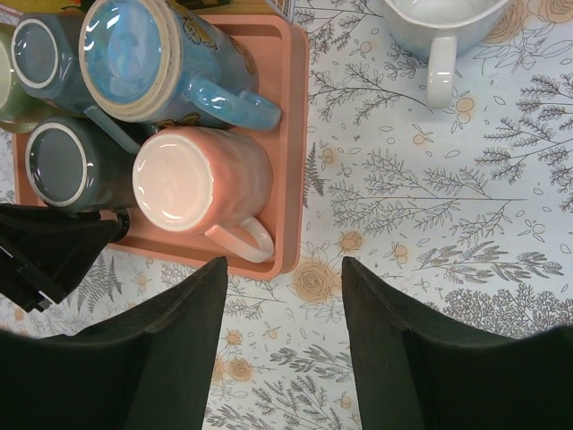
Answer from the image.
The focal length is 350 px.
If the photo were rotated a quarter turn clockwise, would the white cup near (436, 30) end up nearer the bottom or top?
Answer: bottom
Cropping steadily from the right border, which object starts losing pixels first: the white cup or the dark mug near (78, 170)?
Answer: the white cup
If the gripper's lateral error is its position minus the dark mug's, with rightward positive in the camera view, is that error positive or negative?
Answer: positive
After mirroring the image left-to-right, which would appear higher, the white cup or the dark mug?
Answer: the white cup
